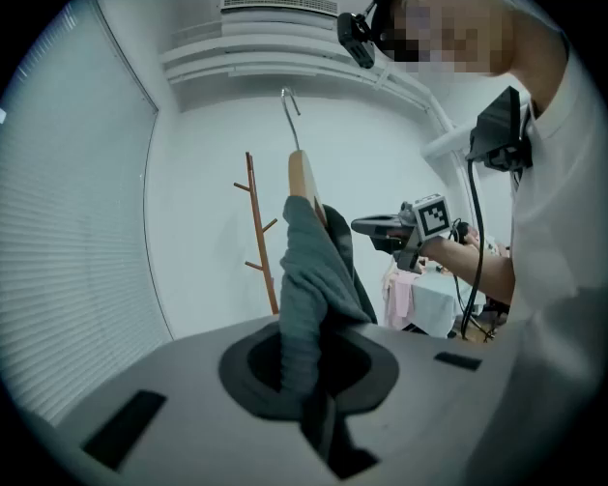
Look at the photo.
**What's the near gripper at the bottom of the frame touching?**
Dark grey-green garment on a hanger

**Along the viewing direction, how far away is the surface at 204,180? In cm, please. Use a full sentence.**
The distance from the camera to the surface at 204,180 comes out to 92.1 cm.

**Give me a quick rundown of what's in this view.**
A fisheye view of a white room with window blinds on the left and a person in a white top on the right, face blurred out. In the middle there's a garment on a wooden hanger, with a wooden coat stand behind it. The person has a gripper device with a black-and-white marker at their hand, and there's a table with a light cloth in the background.

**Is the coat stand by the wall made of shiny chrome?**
No, the coat stand looks like brown wood.

**What's the camera depth reading for the metal hook at 290,106? In cm, please. Use a full sentence.**
The distance between the lens and the metal hook at 290,106 is 108.0 cm.

